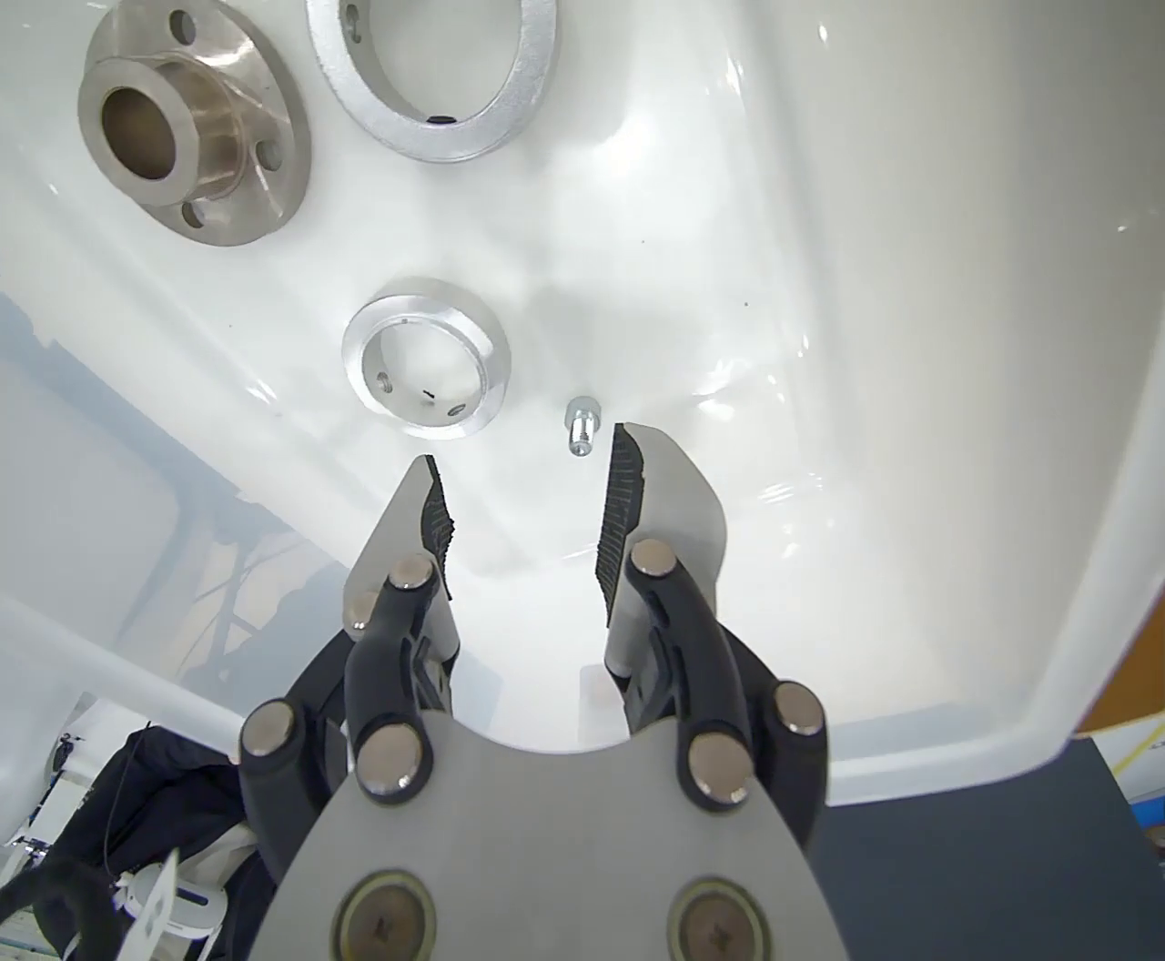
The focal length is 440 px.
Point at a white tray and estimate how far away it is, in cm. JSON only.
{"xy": [910, 364], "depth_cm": 13.2}
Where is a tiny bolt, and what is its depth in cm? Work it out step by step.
Position in the image: (580, 426)
Edge pixels: (582, 396), (582, 456)
Size in pixels = 456 − 396 = 60 px
True size ≈ 2.1 cm
Depth = focal length × true size / size in pixels = 440 × 2.1 / 60 = 15.4 cm
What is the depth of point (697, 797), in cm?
5.3
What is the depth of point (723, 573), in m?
0.209
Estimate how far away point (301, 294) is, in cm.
13.1
